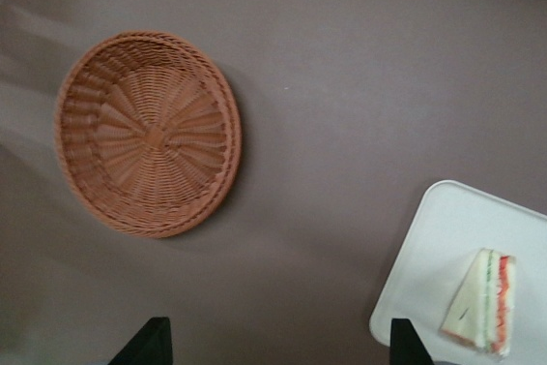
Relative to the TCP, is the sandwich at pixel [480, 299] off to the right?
Yes

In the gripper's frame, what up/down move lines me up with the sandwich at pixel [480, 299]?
Down by 0.126 meters

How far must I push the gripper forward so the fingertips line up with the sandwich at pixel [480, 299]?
0.308 meters

